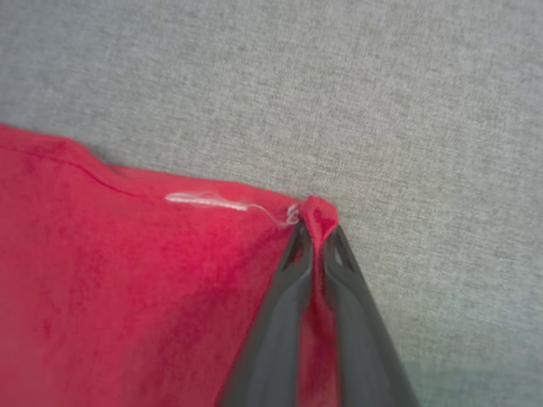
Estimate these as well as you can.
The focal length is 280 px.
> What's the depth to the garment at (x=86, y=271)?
Roughly 10.1 cm.
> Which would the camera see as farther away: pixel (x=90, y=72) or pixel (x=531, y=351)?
Pixel (x=90, y=72) is further.
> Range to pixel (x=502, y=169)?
Maybe 9.1 cm.
